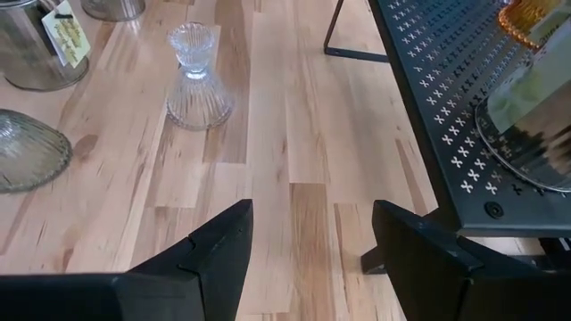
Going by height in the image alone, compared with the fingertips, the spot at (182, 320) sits lower.
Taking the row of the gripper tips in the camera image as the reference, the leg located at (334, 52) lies above it.
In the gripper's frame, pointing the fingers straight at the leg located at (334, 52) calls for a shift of 6cm to the right and 6cm up.
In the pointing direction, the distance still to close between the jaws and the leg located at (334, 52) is 36cm.
